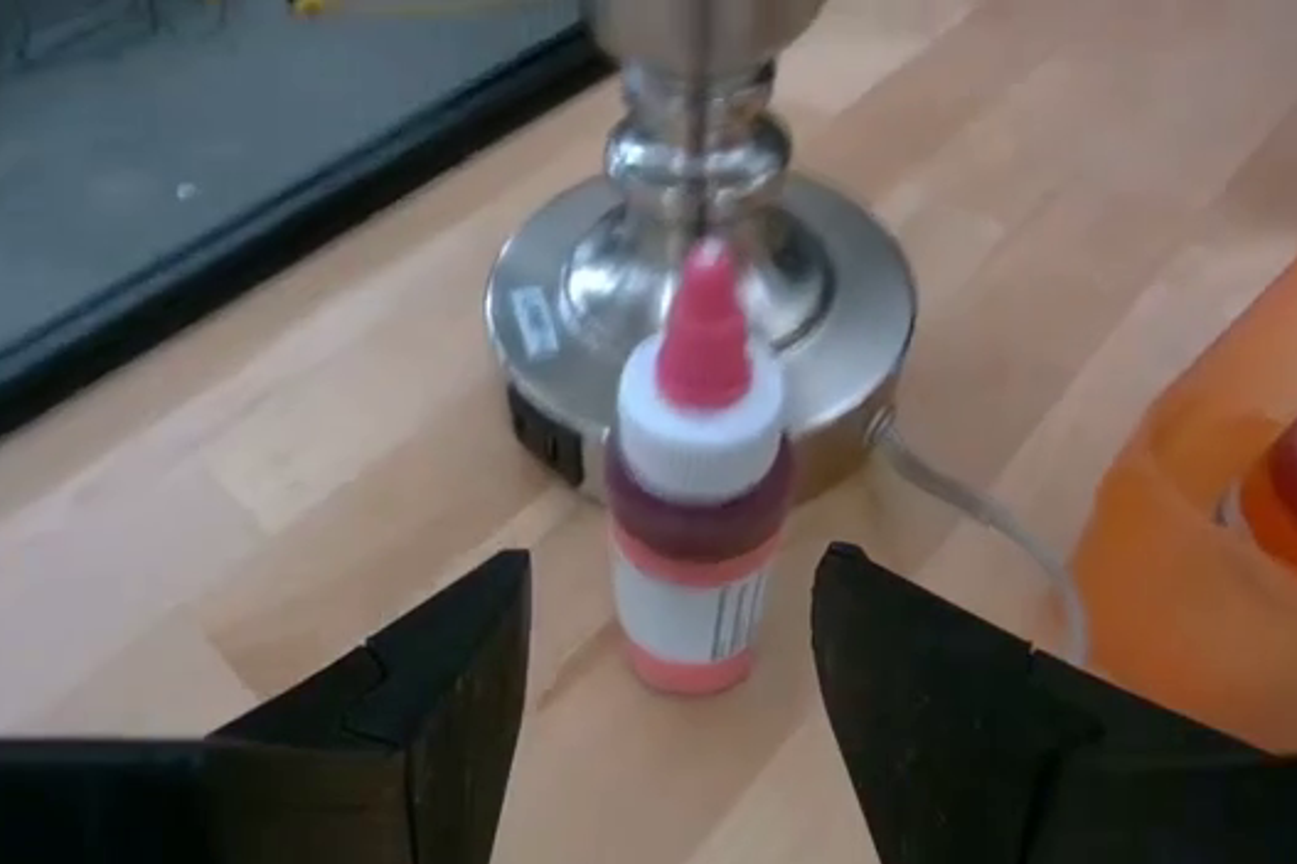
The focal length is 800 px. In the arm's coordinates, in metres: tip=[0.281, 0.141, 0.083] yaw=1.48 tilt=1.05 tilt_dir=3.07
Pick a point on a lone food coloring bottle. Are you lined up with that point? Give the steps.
Lone food coloring bottle: at (695, 505)
Where the gripper would land if it went straight down: (659, 798)
Offset right in the picture ≈ 0.006 m
Offset up in the picture ≈ 0.026 m
Picture right, in the arm's axes = (cos(yaw), sin(yaw)) = (cos(1.48), sin(1.48)) = (0.091, 0.996)
Picture up, in the arm's axes = (-sin(yaw), cos(yaw)) = (-0.996, 0.091)
Move = offset right * picture right + offset up * picture up = 0.006 * (0.091, 0.996) + 0.026 * (-0.996, 0.091) = (-0.025, 0.008) m
Goal = tip + move = (0.281, 0.141) + (-0.025, 0.008) = (0.256, 0.149) m
Length of the move = sqrt((-0.025)^2 + 0.008^2) = 0.026 m
Lined up (within 0.02 m)? 0.026 >= 0.02, so no
